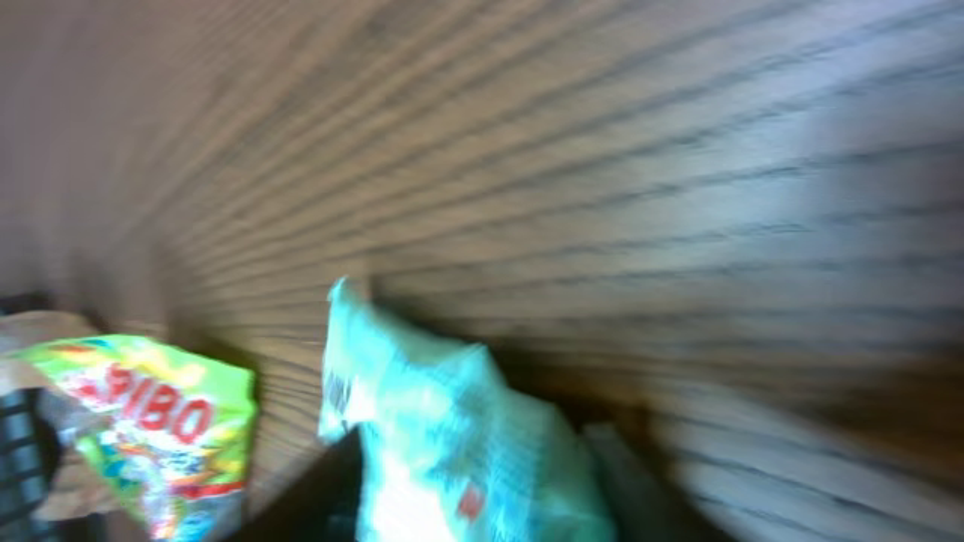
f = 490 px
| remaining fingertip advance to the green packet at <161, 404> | 12.4 cm |
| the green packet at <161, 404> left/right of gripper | Left |
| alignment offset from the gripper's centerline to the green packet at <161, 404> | Left: 16.3 cm / down: 9.5 cm |
